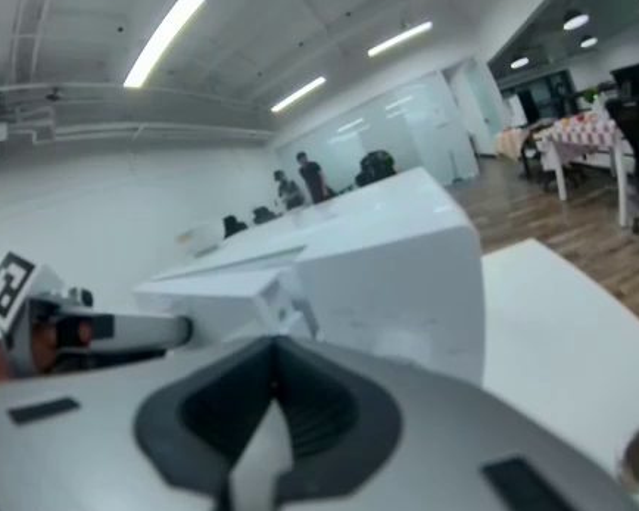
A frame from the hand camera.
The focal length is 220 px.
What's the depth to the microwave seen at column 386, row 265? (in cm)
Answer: About 11.2 centimetres
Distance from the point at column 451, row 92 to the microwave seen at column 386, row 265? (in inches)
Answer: About 218.7 inches
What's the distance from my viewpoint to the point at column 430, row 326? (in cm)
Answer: About 11.4 centimetres
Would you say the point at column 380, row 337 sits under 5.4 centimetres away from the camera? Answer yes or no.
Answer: No
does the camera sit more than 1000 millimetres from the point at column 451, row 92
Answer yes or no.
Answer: Yes
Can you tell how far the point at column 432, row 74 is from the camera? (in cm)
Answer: About 360.1 centimetres
